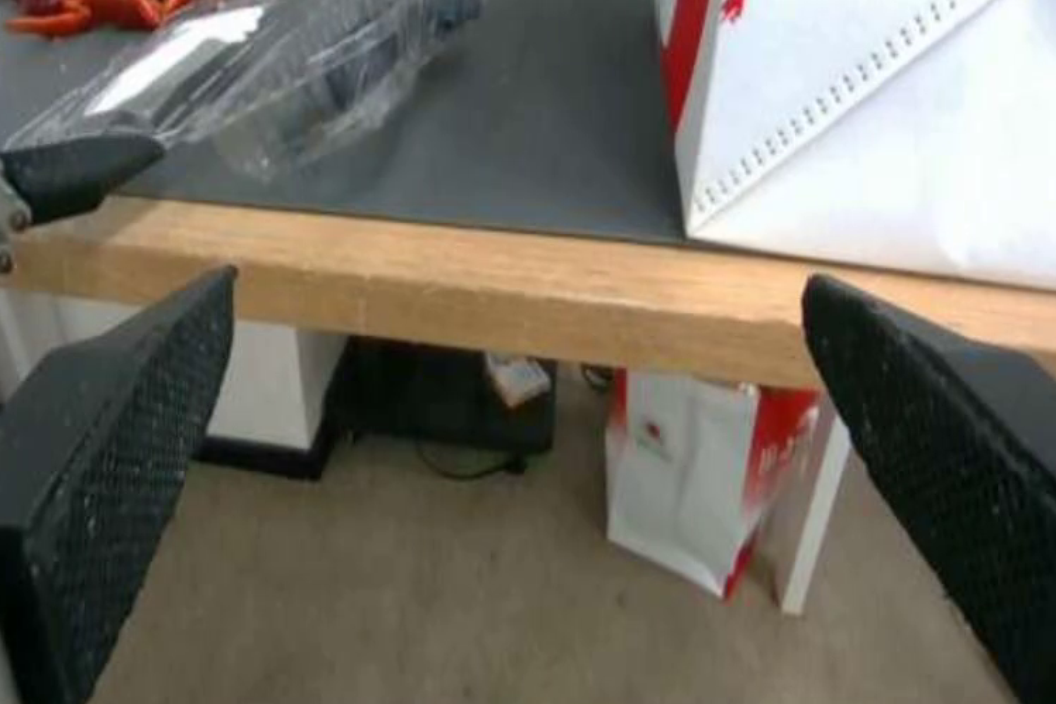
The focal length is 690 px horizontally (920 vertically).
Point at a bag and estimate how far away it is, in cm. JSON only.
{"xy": [698, 452], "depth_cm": 104.4}
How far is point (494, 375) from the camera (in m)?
1.335
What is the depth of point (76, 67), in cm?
43.6
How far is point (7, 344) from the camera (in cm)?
128.0
